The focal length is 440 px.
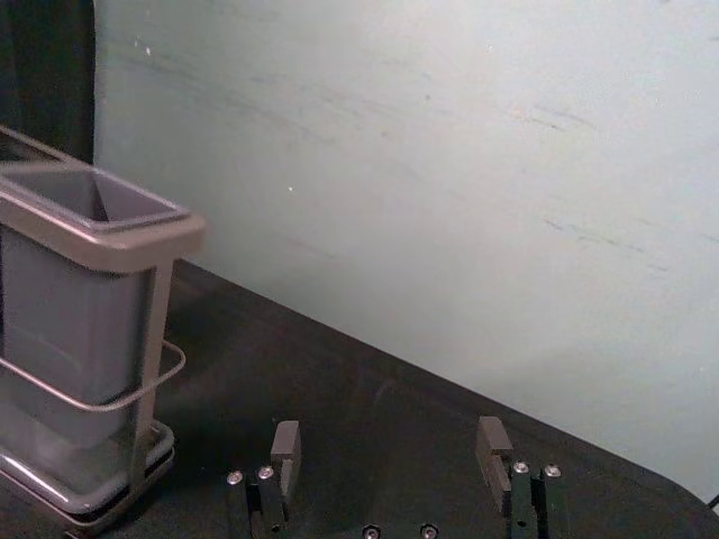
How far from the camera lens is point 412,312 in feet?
2.512

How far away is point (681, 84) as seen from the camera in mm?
552

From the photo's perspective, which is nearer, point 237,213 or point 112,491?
point 112,491

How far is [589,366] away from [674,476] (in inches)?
9.17

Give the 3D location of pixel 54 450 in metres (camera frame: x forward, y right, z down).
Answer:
(0.239, -0.166, 0.099)

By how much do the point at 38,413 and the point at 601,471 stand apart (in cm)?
42.8

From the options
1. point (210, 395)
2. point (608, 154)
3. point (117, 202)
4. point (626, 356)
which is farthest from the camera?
point (626, 356)

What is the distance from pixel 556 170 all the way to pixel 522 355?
301mm

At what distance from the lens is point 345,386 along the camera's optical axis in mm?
390

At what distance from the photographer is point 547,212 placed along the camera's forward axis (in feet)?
2.125

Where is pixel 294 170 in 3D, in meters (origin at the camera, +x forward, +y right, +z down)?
(0.752, -0.109, -0.171)

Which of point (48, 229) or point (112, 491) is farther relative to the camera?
point (112, 491)

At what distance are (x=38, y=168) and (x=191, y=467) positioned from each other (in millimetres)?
191

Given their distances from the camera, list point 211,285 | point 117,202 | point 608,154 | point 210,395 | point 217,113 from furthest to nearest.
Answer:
point 217,113 > point 608,154 > point 211,285 > point 210,395 > point 117,202

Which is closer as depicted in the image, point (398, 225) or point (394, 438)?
point (394, 438)

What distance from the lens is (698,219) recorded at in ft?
1.935

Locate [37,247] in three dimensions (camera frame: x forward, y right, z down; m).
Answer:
(0.181, -0.132, -0.010)

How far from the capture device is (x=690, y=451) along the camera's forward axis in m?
0.689

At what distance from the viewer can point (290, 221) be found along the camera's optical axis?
785 millimetres

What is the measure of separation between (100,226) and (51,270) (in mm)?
40

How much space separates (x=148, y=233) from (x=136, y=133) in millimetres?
772

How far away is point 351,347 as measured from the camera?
1.464 ft

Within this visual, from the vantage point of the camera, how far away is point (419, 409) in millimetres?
394
